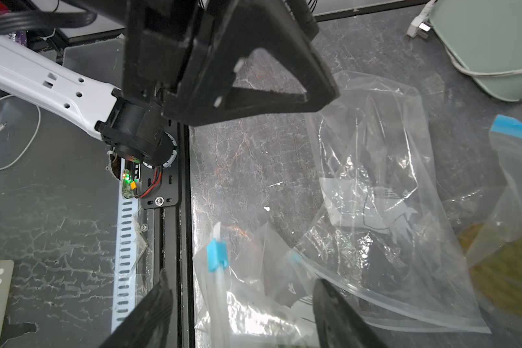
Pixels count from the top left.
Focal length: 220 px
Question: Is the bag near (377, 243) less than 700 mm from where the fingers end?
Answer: yes

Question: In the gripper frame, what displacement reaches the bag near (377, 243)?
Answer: right by 214 mm, down by 171 mm, forward by 198 mm

